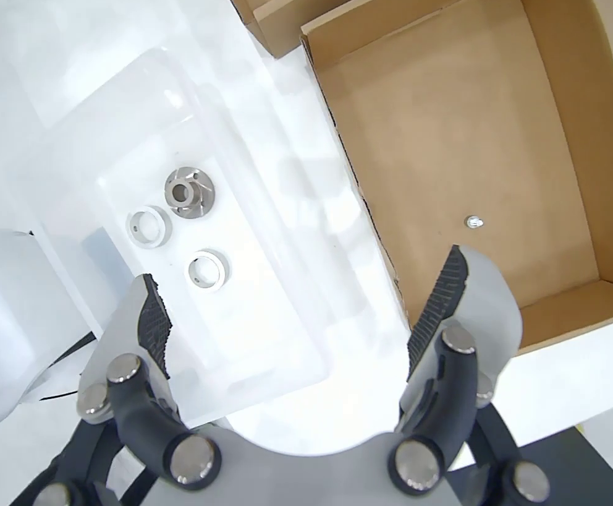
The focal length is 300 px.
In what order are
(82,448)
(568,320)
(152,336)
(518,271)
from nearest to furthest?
1. (82,448)
2. (152,336)
3. (568,320)
4. (518,271)

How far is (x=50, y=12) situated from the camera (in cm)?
31.5

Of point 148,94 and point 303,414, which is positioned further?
point 303,414

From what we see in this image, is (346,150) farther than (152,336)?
Yes

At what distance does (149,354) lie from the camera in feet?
0.28

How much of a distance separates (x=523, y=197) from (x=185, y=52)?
1.229 ft

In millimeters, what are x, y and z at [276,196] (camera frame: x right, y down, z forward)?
(-35, -61, 322)

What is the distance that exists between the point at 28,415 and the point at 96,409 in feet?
6.48

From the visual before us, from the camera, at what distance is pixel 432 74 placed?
27.6cm

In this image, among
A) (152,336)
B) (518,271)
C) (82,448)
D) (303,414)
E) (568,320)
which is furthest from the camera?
(303,414)

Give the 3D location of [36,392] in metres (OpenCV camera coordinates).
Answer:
(-0.353, 0.181, 0.368)

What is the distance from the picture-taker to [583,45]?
215mm

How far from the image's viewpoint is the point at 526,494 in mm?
60

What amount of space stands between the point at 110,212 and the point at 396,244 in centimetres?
33.1

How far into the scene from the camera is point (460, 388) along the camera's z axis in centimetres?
7.0

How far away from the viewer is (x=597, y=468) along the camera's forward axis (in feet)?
2.29

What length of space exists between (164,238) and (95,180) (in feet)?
0.35

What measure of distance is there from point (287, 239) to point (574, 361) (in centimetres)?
35.2

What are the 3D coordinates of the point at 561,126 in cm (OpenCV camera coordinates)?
(24.2, -12.1, 26.7)

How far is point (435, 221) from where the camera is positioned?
0.989 ft

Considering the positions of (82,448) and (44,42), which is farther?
(44,42)

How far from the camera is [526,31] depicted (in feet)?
0.84

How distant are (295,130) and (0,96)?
0.37m
